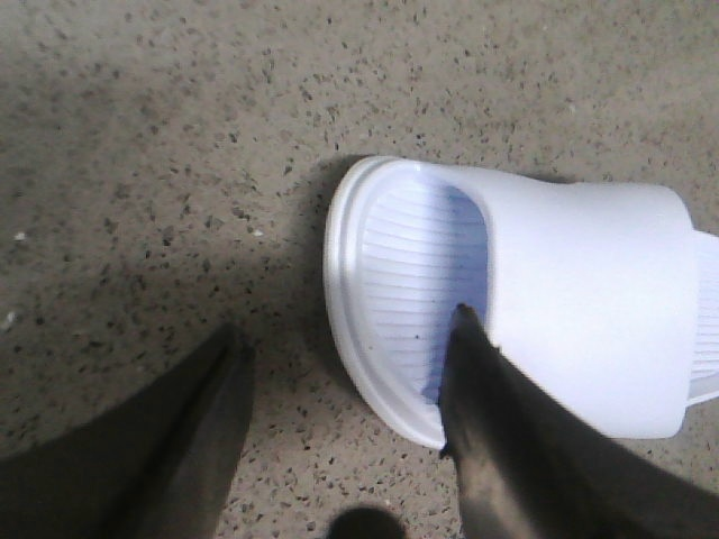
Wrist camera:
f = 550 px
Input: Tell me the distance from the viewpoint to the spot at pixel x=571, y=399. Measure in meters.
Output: 0.18 meters
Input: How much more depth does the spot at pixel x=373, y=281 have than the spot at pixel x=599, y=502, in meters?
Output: 0.11 meters
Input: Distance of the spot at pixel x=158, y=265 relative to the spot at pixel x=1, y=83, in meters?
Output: 0.06 meters
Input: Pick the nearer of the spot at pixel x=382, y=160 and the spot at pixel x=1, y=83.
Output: the spot at pixel x=1, y=83
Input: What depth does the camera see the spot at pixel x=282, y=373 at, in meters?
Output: 0.18 meters
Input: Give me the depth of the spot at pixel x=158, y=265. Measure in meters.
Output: 0.16 meters
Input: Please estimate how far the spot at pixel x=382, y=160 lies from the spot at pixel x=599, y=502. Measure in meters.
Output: 0.13 meters
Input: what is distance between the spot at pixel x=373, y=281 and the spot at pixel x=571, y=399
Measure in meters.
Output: 0.08 meters
